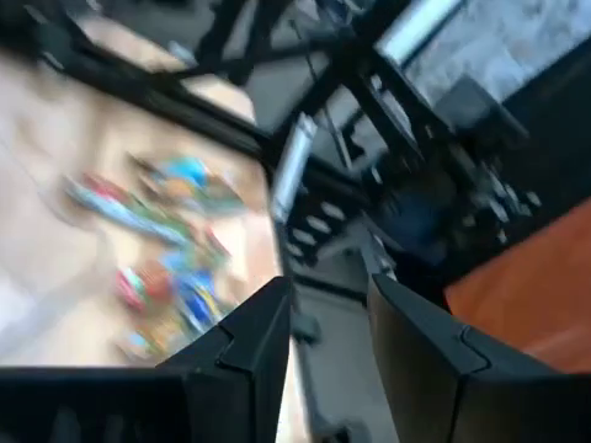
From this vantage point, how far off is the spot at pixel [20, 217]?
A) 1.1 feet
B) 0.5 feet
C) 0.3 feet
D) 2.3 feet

A

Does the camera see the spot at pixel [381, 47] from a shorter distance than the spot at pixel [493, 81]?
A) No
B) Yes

B

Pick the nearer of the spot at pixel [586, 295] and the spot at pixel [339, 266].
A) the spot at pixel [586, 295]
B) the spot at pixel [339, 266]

A

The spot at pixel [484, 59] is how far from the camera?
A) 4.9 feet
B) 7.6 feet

B

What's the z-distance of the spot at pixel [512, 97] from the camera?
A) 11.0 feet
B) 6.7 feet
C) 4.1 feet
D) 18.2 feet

B

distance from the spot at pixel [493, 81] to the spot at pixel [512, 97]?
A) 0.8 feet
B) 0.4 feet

A

